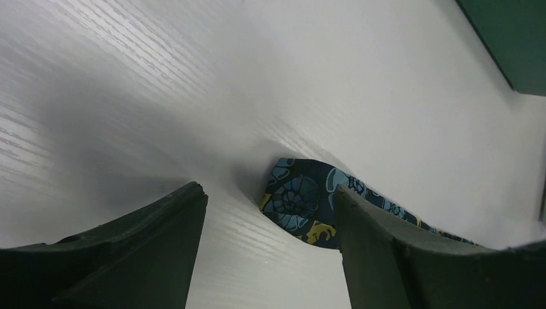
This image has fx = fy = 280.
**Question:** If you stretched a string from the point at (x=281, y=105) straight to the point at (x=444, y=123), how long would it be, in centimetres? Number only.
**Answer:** 20

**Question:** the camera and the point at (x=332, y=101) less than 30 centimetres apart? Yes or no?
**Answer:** yes

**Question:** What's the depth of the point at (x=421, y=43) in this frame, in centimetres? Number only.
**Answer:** 23

